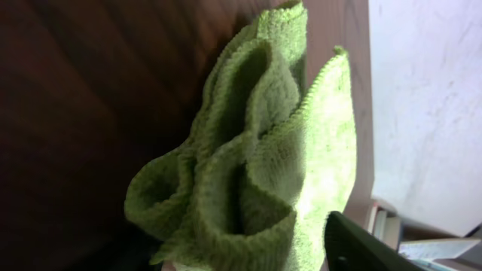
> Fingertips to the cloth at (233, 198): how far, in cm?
2.2 cm, roughly.
